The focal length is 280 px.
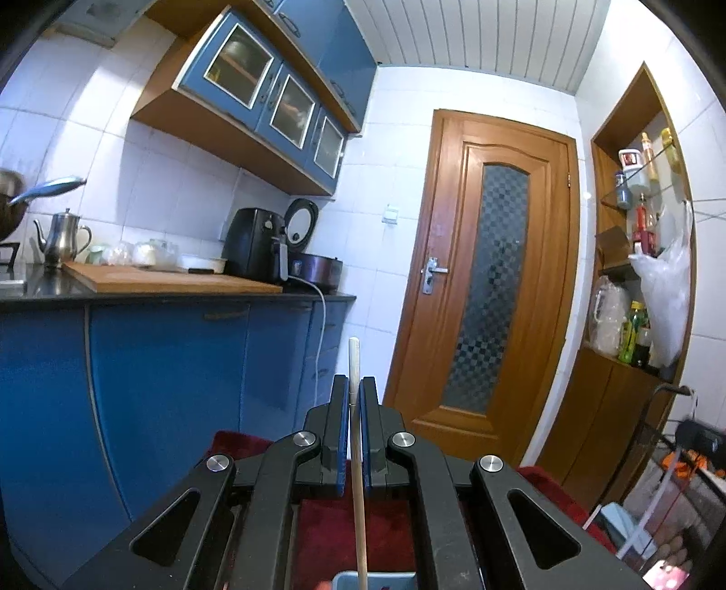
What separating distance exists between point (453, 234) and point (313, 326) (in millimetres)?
791

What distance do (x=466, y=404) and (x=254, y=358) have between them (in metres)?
1.054

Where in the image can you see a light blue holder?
[376,581]

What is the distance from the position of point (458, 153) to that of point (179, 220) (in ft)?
4.473

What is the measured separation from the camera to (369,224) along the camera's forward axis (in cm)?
143.2

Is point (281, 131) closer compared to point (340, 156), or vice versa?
point (281, 131)

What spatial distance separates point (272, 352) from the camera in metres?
0.895

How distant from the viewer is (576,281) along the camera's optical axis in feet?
3.566

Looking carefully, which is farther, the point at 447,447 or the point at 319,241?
the point at 319,241

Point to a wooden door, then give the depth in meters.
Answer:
[490,282], 1.239 meters

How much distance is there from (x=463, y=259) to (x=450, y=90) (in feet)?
3.525

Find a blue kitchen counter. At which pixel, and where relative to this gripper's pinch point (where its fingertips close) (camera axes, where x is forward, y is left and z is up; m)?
(182, 294), offset (0.360, 0.355, 0.067)

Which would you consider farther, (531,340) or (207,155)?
(531,340)

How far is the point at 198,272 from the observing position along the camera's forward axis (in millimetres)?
778

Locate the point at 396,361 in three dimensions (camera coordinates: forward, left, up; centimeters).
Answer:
(138.8, -20.1, -25.6)

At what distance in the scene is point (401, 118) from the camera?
1337 millimetres

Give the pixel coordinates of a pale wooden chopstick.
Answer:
(355,453)

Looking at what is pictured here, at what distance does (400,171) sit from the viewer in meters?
1.362

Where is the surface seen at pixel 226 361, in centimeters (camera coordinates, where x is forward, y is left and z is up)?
(68.5, 34.9, -13.5)

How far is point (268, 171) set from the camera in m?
1.166

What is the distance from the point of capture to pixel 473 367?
50.49 inches
